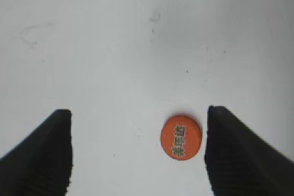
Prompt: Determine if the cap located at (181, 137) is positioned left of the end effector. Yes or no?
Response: no

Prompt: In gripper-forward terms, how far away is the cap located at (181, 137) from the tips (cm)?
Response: 9.1 cm or so.

